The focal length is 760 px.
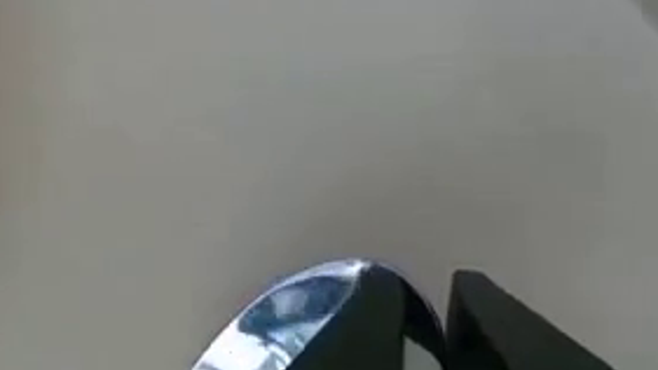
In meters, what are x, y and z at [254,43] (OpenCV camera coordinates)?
(-0.012, -0.022, 0.121)

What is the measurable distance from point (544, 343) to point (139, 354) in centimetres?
7.4

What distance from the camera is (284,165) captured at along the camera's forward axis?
0.123 metres

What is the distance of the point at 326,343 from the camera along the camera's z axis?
0.270ft

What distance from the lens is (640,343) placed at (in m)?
0.119

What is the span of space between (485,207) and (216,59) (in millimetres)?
48

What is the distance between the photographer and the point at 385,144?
0.120 m

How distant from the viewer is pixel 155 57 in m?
0.123

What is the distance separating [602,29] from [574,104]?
0.012 meters

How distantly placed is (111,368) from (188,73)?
52 mm

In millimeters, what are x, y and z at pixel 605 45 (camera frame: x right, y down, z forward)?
(41, -21, 114)

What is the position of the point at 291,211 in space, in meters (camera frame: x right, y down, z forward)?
(-0.006, 0.004, 0.124)

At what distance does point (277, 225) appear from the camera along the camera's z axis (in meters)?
0.124

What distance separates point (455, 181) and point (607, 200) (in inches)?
0.92

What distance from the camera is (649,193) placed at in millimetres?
116

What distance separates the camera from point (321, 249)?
124mm

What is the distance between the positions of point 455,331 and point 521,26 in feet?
0.155

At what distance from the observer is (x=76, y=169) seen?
127 millimetres
